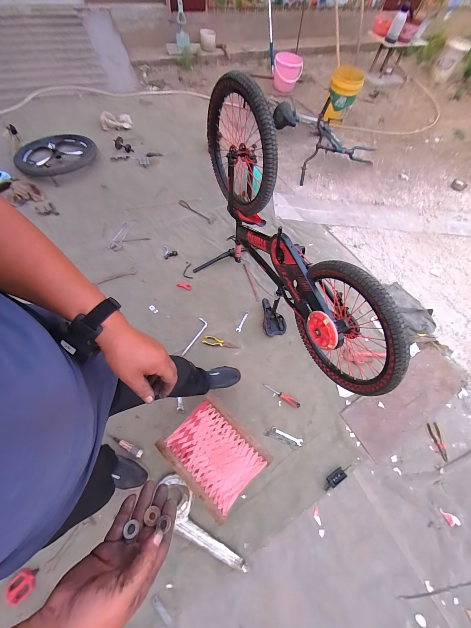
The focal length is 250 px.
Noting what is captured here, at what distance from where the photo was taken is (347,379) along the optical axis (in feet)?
3.070

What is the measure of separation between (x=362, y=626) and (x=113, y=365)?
1.319 meters

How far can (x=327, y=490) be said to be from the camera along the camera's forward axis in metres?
1.036

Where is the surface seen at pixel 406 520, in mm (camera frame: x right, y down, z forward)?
(726, 880, 1021)

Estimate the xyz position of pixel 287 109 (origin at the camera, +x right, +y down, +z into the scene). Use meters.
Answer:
(0.371, -1.464, 1.867)

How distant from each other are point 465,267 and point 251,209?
154.4 centimetres

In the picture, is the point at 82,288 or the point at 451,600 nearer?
the point at 82,288

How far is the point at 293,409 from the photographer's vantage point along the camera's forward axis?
119.5cm

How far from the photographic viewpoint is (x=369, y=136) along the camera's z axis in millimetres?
2105

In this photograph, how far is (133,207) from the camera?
1773 mm

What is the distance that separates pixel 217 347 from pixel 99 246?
977 millimetres

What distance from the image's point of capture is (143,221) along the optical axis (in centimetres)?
174.1

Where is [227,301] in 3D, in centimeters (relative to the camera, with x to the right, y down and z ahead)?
(-4.6, -6.8, 146.9)

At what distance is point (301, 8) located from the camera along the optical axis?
193.4 centimetres

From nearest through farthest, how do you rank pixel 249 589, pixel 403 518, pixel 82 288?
pixel 82 288, pixel 249 589, pixel 403 518

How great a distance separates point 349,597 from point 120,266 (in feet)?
6.014

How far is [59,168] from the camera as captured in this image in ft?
6.174

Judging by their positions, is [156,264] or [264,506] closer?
[264,506]

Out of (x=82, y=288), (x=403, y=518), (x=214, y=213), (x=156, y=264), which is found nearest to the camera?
(x=82, y=288)

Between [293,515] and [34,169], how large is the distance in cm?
259.0

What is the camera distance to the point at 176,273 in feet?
5.066

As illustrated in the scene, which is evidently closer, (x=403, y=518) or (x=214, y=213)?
(x=403, y=518)

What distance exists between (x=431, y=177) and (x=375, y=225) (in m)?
0.733
